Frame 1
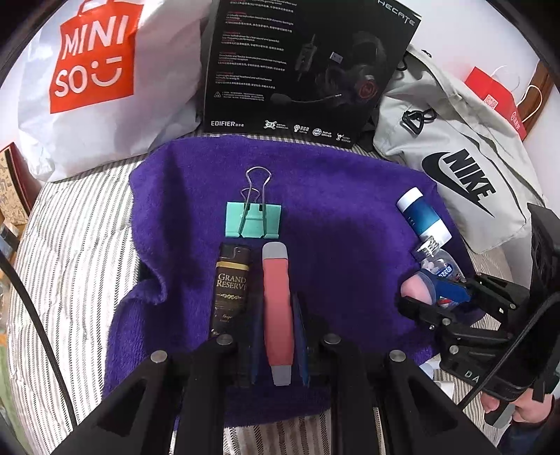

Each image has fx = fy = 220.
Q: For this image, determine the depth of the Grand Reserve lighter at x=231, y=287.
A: 13 cm
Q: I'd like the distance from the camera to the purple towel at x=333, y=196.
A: 21 cm
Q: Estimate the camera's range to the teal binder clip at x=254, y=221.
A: 16 cm
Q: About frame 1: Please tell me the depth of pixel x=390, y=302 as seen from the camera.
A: 17 cm
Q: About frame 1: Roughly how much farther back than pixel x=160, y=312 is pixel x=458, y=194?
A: 12 cm
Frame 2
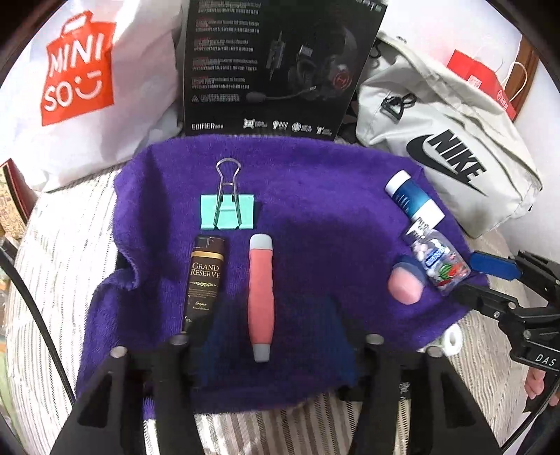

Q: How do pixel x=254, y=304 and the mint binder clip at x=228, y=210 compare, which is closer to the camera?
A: Pixel x=254, y=304
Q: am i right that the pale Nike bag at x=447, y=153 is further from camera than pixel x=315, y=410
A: Yes
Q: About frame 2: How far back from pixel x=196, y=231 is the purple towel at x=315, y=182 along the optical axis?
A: 6 cm
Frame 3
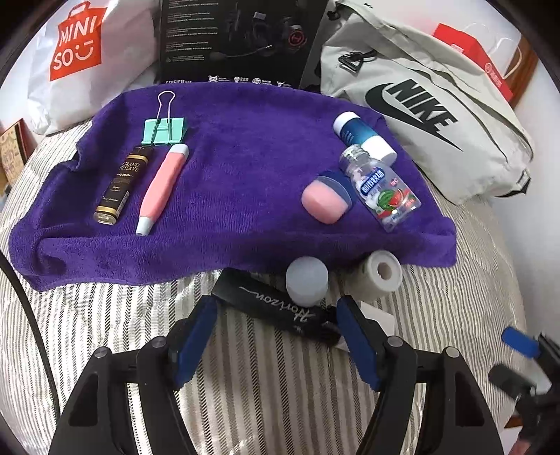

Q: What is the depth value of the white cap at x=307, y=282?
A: 11 cm
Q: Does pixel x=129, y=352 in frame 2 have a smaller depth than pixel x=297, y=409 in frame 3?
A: Yes
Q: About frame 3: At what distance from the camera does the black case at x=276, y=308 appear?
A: 12 cm
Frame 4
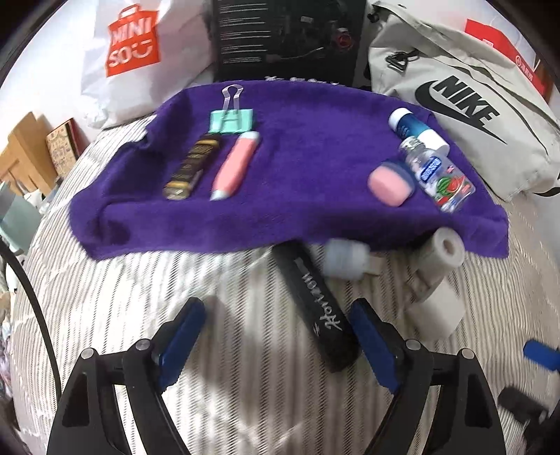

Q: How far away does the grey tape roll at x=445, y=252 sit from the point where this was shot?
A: 10 cm
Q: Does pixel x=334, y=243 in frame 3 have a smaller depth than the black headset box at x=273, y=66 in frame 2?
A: Yes
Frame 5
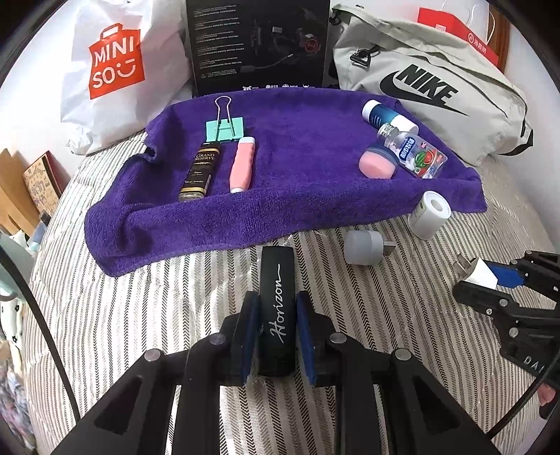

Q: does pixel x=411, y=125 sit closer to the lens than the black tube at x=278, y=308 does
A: No
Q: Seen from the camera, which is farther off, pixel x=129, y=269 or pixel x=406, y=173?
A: Pixel x=406, y=173
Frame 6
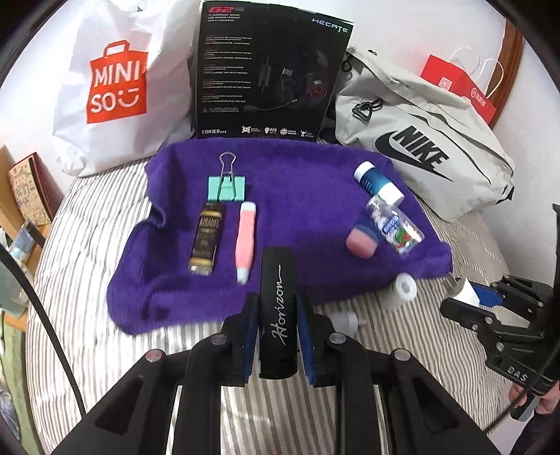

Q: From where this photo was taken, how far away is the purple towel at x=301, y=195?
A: 26 cm
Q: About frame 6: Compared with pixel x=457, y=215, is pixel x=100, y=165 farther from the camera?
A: No
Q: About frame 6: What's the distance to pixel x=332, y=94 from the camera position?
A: 30 cm
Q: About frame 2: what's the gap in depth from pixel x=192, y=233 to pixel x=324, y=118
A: 9 cm
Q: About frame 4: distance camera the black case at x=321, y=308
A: 11 cm
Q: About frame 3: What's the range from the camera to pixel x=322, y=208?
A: 15 cm
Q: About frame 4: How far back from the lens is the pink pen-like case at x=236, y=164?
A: 15 cm
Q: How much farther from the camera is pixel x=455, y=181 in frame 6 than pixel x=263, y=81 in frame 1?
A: 7 cm
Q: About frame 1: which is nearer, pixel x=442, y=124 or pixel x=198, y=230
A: Pixel x=198, y=230
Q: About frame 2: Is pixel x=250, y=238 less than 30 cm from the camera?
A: Yes
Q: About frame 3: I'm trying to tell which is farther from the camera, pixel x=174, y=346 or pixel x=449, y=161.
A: Pixel x=449, y=161
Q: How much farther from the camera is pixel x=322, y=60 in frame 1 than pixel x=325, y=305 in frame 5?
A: 4 cm
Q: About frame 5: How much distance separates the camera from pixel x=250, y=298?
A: 11 cm
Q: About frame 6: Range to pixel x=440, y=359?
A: 17 cm
